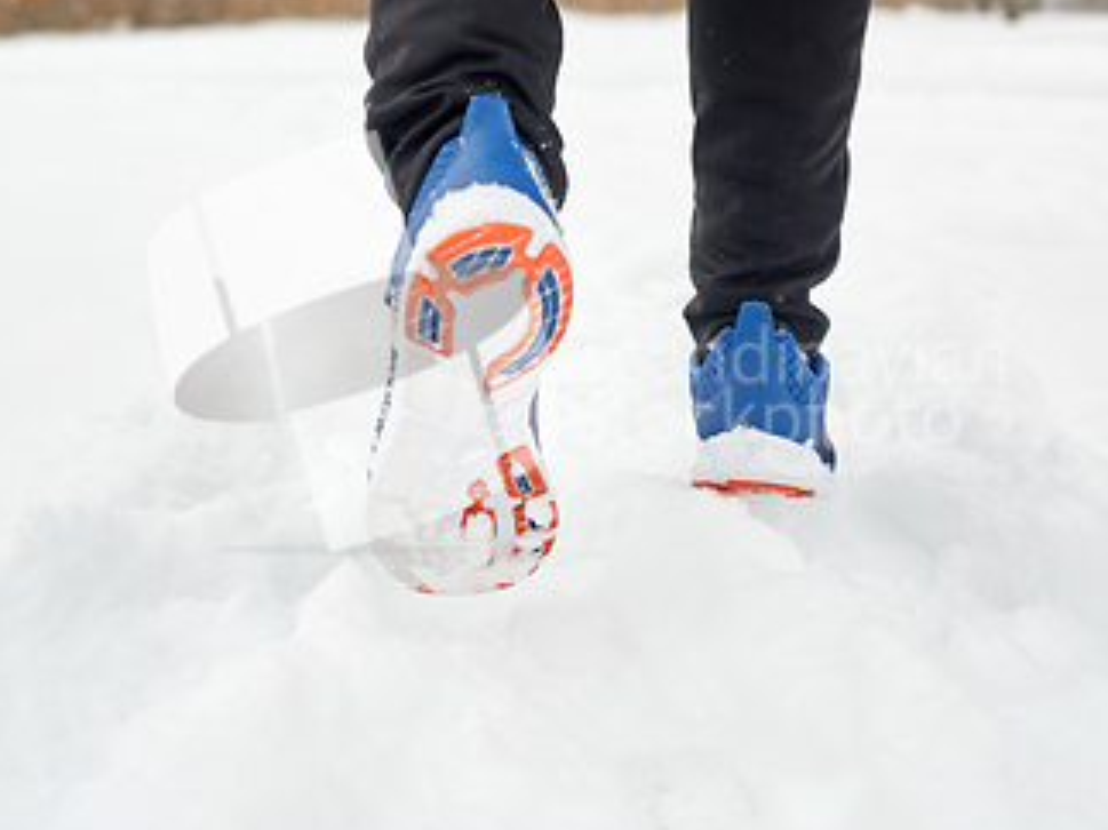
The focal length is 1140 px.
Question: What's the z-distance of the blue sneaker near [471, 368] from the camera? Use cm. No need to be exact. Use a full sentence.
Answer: The z-distance from the camera to the blue sneaker near [471, 368] is 57 cm.

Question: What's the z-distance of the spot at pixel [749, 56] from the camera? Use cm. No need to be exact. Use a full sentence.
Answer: The z-distance from the camera to the spot at pixel [749, 56] is 69 cm.

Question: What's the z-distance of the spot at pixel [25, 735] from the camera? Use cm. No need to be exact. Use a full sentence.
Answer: The z-distance from the camera to the spot at pixel [25, 735] is 49 cm.

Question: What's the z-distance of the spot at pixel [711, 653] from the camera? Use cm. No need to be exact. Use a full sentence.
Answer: The z-distance from the camera to the spot at pixel [711, 653] is 56 cm.

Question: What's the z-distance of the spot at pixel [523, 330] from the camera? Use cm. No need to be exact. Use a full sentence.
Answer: The z-distance from the camera to the spot at pixel [523, 330] is 58 cm.

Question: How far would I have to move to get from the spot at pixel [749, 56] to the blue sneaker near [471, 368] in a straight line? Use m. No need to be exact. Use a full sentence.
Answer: The blue sneaker near [471, 368] lies at a distance from the spot at pixel [749, 56] of about 0.27 m.

